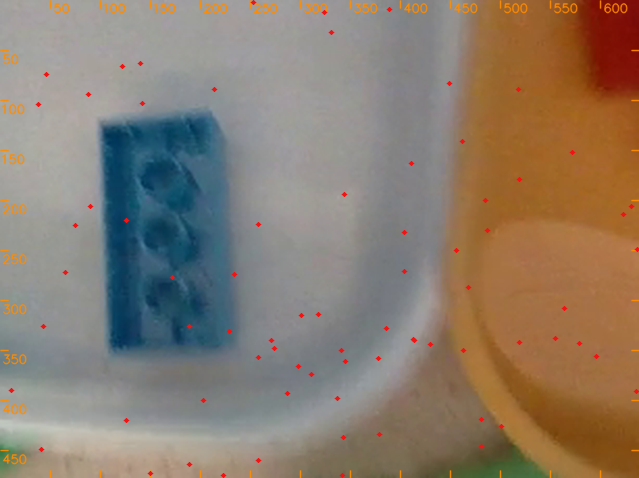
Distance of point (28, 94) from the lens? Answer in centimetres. 24.5 cm
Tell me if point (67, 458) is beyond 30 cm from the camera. no
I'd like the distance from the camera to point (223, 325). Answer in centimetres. 21.5 cm
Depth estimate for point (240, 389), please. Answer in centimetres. 23.4 cm
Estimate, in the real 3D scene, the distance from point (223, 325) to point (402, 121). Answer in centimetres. 8.0 cm
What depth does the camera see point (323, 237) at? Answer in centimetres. 23.9 cm
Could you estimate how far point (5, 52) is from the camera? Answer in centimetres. 24.7 cm
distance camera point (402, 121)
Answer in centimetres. 24.2 cm
